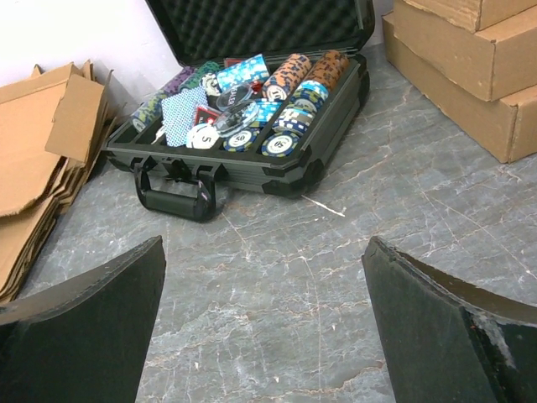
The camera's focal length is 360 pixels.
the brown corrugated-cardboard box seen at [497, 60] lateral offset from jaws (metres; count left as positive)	-0.172
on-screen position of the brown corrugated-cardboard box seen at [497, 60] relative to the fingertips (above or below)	above
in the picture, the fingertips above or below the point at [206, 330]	above
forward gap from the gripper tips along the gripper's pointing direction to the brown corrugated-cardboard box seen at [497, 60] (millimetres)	169
